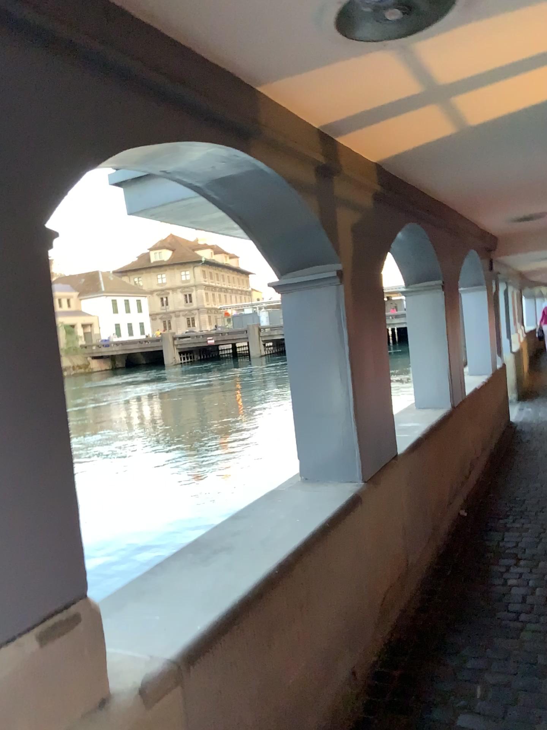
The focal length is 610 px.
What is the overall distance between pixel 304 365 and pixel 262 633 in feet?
4.19

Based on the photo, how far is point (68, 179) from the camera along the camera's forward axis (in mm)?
1261

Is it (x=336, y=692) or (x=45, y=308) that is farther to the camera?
(x=336, y=692)

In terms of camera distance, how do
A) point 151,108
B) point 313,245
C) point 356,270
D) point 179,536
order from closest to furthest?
point 151,108 → point 179,536 → point 313,245 → point 356,270

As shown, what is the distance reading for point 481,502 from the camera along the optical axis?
4.45m

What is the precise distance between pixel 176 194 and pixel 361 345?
4.36 feet

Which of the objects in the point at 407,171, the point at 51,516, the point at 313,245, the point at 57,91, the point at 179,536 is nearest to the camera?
the point at 51,516

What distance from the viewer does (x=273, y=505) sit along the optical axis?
2402 millimetres

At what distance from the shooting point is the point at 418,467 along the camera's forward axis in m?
3.44

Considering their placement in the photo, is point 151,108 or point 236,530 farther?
point 236,530

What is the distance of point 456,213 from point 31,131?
12.5 feet

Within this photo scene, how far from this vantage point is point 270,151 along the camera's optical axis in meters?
2.12

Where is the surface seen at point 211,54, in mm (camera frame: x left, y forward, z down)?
(172, 1700, -848)

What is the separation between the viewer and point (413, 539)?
10.6 feet

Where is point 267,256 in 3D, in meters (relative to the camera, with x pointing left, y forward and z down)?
(0.02, 2.67, -0.44)

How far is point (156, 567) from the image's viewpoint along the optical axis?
1.85m

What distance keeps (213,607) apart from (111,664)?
0.32 metres

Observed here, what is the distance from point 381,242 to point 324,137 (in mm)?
834

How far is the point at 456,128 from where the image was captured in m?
2.59

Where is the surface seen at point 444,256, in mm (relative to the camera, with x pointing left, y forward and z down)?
(-1223, 4309, -712)

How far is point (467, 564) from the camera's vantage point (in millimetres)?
3365

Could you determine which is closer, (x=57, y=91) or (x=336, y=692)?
(x=57, y=91)

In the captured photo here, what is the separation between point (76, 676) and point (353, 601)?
1.42 m
